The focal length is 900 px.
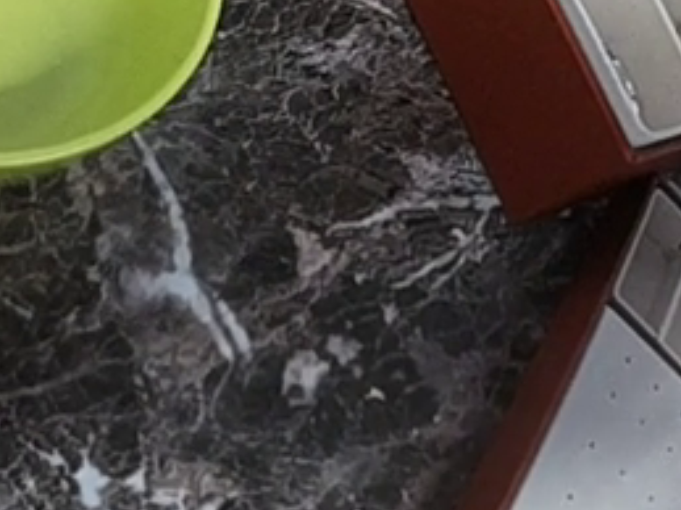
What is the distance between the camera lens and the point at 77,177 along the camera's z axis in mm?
234

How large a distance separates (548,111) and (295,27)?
0.275ft

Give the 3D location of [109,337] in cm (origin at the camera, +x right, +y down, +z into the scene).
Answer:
(-5.9, 2.0, 22.4)

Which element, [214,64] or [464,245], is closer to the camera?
[214,64]

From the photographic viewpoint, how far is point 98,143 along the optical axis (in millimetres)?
183

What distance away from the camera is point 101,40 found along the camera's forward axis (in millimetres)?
229

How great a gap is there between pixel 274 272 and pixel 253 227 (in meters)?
0.014

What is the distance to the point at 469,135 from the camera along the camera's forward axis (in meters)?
0.303

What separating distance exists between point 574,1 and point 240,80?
0.102m

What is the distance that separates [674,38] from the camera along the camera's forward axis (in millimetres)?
317

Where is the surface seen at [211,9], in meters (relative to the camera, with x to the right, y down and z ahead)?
(-0.030, -0.058, 0.207)

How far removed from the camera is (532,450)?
24.6 centimetres

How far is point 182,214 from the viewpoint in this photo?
24.5 cm

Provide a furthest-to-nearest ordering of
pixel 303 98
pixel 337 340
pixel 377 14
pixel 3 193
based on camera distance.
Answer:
1. pixel 377 14
2. pixel 303 98
3. pixel 337 340
4. pixel 3 193

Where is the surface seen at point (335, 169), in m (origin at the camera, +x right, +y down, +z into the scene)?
(-0.002, -0.026, 0.273)

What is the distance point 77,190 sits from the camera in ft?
0.764

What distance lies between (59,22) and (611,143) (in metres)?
0.159

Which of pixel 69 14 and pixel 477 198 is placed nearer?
pixel 69 14

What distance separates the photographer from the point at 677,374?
283 mm

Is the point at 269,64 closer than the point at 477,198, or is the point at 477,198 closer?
the point at 269,64

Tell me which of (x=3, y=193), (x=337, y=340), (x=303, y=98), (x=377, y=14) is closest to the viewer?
(x=3, y=193)

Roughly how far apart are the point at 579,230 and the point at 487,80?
66 millimetres
